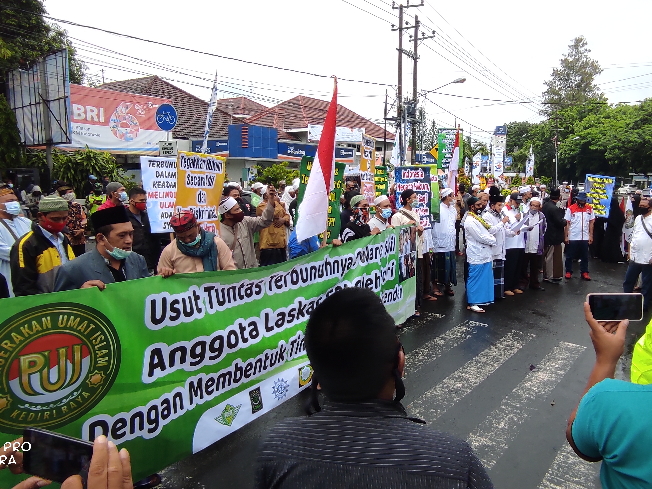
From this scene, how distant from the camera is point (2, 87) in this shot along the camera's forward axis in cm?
2006

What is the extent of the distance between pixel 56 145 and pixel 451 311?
18.3 meters

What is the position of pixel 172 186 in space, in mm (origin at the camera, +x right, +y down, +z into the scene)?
(-1701, -659, 5842)

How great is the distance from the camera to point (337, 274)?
4795mm

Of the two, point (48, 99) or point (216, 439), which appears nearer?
point (216, 439)

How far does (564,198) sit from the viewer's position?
15230mm

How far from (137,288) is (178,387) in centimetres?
67

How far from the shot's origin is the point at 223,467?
11.6 ft

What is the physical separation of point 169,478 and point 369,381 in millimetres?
2727

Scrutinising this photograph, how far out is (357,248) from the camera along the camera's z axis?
5194 mm

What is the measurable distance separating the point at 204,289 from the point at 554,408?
3.15 meters

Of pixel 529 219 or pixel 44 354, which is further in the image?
pixel 529 219

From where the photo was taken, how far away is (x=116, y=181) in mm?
15933

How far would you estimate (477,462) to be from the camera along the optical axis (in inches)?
47.5

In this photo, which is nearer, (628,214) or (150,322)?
(150,322)

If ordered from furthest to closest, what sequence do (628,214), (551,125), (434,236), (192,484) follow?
1. (551,125)
2. (628,214)
3. (434,236)
4. (192,484)

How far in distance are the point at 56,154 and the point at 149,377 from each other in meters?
18.9

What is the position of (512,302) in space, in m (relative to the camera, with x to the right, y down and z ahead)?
(3.05, 0.95, 7.82)

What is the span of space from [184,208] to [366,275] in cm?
209

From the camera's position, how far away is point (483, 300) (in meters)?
7.38

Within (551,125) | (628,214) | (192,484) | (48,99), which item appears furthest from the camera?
(551,125)

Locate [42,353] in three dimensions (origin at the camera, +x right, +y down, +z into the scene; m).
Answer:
(-1.42, 0.55, 2.71)

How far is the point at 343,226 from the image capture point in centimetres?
781
